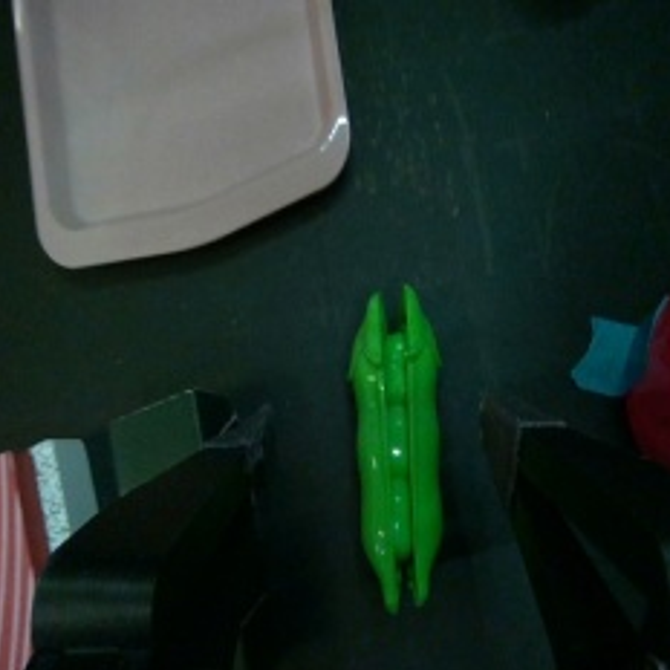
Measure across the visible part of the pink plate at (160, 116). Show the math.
Actual span ~ 15.3 cm
Edges: (28, 136), (344, 102)
Span in the image = sqrt((344 - 28)**2 + (136 - 102)**2) = 318 px
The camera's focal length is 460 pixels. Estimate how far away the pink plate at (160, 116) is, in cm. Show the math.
Distance from the camera = focal length * actual span / span in the image = 460 * 15.3 / 318 = 22.1 cm
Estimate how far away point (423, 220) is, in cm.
21.2
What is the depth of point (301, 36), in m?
0.220
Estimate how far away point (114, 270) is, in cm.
21.8
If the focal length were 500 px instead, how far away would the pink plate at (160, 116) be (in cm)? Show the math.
Distance from the camera = focal length * actual span / span in the image = 500 * 15.3 / 318 = 24.1 cm
